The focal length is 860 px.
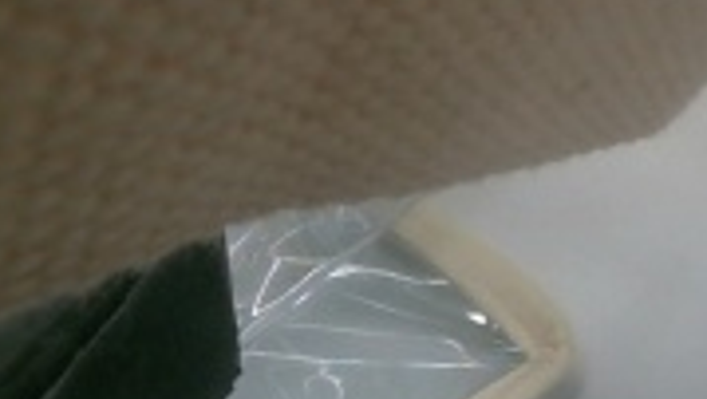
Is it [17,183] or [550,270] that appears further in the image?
[550,270]

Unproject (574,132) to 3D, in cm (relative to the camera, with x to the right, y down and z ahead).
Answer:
(1.9, -0.6, 7.1)

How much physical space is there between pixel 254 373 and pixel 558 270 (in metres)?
0.066

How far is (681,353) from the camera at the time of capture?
0.165 m

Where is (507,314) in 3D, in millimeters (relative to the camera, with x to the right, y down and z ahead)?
(31, 23, 169)

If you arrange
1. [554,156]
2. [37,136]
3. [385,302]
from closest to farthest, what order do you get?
[37,136]
[554,156]
[385,302]

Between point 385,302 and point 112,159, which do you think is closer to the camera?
point 112,159

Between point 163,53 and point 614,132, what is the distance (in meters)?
0.048

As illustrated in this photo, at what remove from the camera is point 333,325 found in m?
0.170

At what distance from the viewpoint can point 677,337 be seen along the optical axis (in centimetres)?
16.8

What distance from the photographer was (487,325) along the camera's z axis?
0.168 m

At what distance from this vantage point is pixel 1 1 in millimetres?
30

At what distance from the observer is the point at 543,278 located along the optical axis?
182mm

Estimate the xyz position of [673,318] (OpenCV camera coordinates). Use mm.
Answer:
(66, 25, 171)

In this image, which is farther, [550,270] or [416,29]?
[550,270]

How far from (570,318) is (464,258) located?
0.084 ft

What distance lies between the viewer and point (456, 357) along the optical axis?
164 millimetres

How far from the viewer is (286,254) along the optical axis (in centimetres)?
17.9

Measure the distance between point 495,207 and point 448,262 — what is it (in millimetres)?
25

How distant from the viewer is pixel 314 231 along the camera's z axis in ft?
0.594

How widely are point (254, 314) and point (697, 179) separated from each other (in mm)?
108

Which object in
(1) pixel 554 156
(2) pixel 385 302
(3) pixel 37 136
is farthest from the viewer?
(2) pixel 385 302

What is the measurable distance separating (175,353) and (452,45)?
0.144ft
